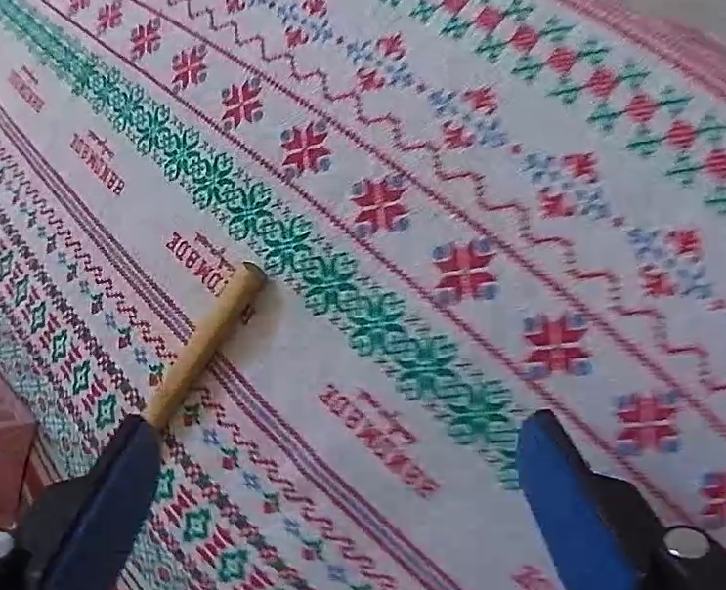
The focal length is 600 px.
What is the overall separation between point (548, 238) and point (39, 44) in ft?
0.752

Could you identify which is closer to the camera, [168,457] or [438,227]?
[438,227]

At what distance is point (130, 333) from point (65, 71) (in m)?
0.115

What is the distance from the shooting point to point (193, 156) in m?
0.181

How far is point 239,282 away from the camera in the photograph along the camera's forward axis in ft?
0.551

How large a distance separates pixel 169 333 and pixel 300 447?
5.8 centimetres

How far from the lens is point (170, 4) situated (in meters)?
0.188

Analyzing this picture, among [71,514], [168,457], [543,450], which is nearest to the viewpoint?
[71,514]

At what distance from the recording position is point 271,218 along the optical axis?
168mm

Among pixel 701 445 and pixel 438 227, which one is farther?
pixel 438 227

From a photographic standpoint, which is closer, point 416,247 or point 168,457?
point 416,247

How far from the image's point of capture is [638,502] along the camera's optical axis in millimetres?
87

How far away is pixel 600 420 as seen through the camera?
5.05 inches

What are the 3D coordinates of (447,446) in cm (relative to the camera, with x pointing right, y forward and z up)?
(2.1, 14.5, -3.7)

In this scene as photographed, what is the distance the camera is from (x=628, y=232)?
0.411 ft

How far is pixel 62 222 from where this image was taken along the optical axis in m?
0.212

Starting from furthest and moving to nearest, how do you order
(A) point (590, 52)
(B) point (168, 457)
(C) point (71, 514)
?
1. (B) point (168, 457)
2. (A) point (590, 52)
3. (C) point (71, 514)

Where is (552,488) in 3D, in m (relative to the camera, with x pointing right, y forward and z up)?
(0.034, 0.101, -0.035)

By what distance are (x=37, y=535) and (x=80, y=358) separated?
143 mm

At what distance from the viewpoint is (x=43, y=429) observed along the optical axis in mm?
219

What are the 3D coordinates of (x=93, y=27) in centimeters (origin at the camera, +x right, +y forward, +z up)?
(-10.7, 20.7, 10.6)

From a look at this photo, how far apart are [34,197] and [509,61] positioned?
0.192 meters

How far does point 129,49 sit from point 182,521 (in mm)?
168
